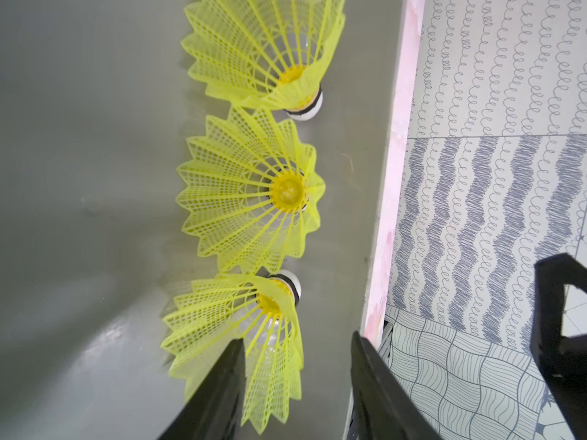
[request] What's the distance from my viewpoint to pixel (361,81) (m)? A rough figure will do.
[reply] 0.15 m
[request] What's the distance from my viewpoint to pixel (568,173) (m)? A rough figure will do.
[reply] 0.38 m
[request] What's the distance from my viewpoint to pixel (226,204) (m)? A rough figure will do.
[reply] 0.13 m
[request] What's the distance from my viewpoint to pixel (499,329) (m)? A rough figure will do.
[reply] 0.45 m
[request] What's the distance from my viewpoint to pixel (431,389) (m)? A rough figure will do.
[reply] 0.54 m
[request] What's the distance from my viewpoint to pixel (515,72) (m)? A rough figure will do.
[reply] 0.40 m
